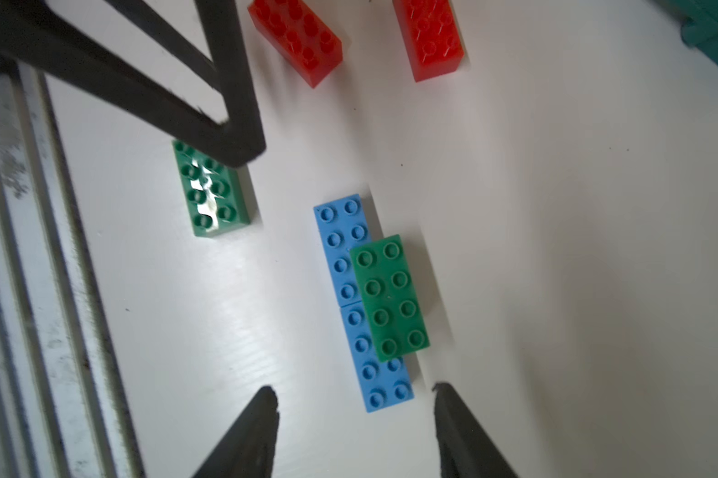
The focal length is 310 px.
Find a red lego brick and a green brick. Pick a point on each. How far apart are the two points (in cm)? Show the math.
Red lego brick: at (288, 24), depth ≈ 19.4 cm
Green brick: at (379, 261), depth ≈ 18.5 cm
Offset in the image plane ≈ 15.1 cm
Depth offset = 19.4 - 18.5 = 0.9 cm
Total distance = sqrt(offset in the image plane^2 + depth offset^2) = sqrt(15.1^2 + 0.9^2) = 15.1 cm
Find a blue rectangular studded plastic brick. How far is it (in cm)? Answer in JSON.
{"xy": [385, 382], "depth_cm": 19.1}
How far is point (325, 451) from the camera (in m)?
0.21
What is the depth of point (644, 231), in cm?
22.0
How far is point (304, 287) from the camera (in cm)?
21.1
